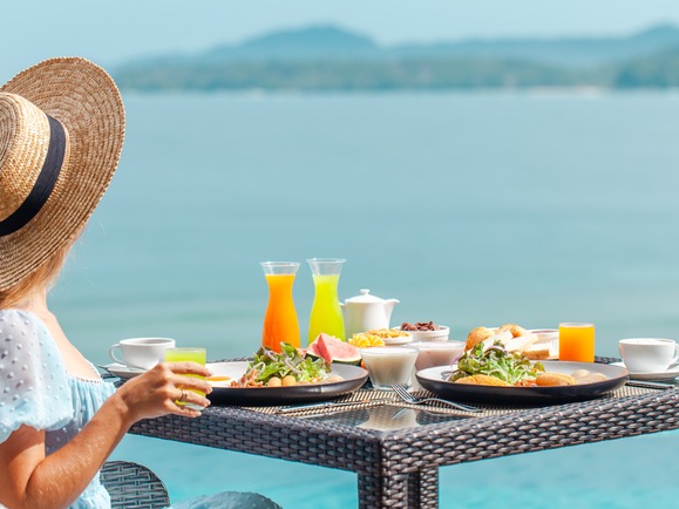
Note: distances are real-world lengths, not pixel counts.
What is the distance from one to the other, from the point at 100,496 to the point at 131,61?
39676 millimetres

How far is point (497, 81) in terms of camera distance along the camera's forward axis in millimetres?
35768

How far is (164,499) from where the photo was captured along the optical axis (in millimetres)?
3147

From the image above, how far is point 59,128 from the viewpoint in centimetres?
238

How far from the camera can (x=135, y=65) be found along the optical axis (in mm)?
38679

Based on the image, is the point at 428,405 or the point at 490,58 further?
the point at 490,58

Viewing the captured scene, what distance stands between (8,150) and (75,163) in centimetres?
17

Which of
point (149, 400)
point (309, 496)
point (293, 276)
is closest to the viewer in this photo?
point (149, 400)

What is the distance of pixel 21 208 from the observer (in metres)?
2.29

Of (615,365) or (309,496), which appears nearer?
(615,365)

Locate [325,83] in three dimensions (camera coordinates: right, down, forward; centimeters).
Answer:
(-41, -500, 3613)

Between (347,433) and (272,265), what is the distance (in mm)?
1010

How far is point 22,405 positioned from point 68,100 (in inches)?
29.0

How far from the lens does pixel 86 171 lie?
2.36m

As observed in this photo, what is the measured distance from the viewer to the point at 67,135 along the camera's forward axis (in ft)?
7.90

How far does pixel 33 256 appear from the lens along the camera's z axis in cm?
228

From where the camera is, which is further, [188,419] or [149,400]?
[188,419]

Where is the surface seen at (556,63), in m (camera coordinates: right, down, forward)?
(6.49, -5.70, 36.84)

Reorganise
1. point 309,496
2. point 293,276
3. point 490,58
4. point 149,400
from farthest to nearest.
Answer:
point 490,58, point 309,496, point 293,276, point 149,400

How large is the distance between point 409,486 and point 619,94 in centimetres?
3482

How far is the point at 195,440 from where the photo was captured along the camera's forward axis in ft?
8.56

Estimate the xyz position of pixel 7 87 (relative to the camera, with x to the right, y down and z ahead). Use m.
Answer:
(-0.73, -0.37, 2.73)

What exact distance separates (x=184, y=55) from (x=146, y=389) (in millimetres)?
41163
